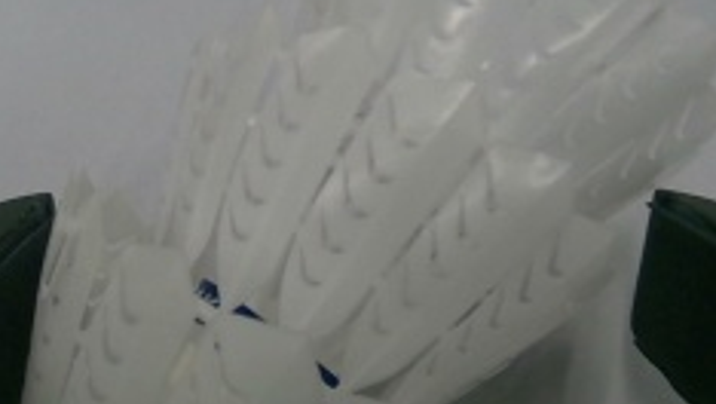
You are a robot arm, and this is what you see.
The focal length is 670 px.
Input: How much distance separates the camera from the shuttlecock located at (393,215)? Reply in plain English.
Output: 0.062 m, roughly.
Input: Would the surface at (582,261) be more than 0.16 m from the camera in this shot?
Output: no
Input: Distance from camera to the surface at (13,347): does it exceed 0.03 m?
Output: yes
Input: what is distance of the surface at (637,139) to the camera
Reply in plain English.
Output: That's 0.077 m.
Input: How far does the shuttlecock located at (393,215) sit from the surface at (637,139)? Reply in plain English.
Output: About 0.032 m, straight-line.
